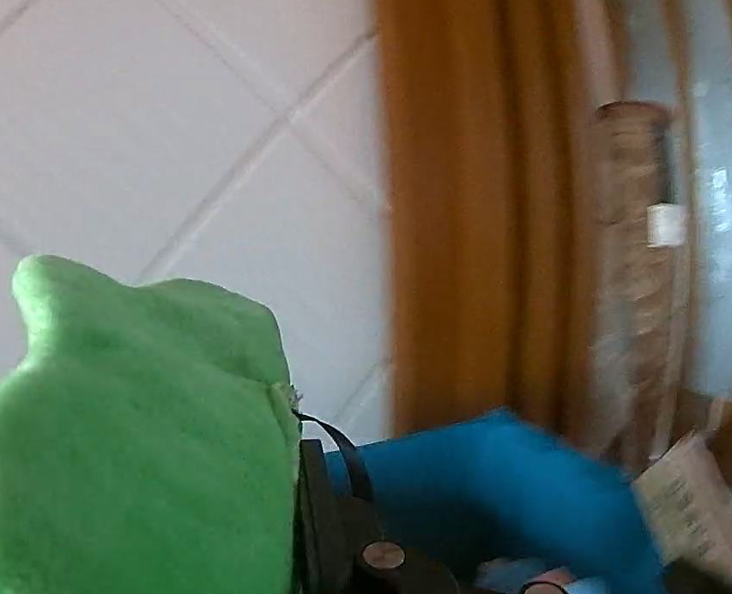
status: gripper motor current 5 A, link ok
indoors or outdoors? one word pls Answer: Indoors
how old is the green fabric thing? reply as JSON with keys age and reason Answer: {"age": null, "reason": "can't tell age from a photo"}
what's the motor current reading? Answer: 5 A
Which is the more distant of the bin at (504,485) and the spot at pixel (405,263)? Answer: spot at pixel (405,263)
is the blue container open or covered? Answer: It's open at the top.
